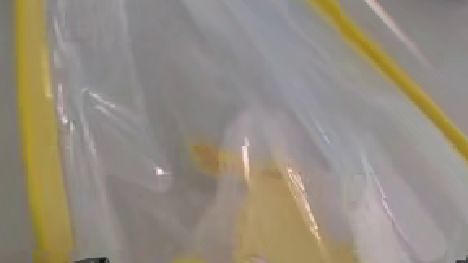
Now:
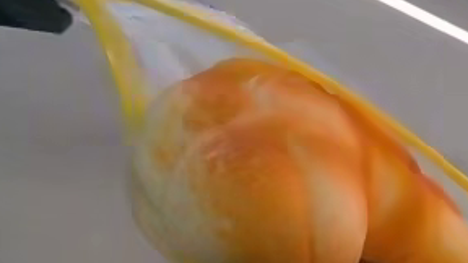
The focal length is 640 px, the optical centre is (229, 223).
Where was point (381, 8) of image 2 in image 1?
out of view
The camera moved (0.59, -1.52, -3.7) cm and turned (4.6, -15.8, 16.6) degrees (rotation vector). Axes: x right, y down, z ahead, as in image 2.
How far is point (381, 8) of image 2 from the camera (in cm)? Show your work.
Same point in image 1: out of view, so can't triangulate
Depth ≈ 38.3 cm
